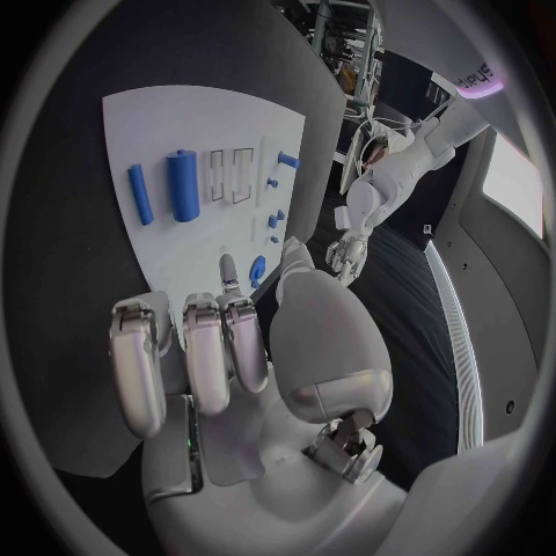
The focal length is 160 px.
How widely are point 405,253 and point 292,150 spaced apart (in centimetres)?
239.3

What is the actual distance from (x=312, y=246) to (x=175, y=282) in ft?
4.310

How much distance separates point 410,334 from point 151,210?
1515 millimetres

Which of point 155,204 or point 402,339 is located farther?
point 402,339

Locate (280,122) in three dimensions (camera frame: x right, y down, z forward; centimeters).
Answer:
(1.3, -24.4, 24.6)

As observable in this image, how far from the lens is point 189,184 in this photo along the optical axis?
138mm

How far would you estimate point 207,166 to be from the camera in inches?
6.89

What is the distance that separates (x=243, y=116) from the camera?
18.0 centimetres

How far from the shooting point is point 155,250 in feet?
0.520

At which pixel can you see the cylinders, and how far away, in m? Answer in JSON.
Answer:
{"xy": [184, 184], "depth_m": 0.134}

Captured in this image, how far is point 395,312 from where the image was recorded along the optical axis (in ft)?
3.459

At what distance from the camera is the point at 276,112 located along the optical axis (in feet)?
0.741

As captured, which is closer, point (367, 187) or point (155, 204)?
point (155, 204)

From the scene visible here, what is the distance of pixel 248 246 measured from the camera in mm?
340

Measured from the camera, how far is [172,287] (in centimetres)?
19.9

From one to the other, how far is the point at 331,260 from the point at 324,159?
0.371 metres

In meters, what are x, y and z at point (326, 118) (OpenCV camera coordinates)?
(0.174, -0.428, 0.400)

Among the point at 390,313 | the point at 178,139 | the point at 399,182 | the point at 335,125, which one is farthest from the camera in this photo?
the point at 390,313
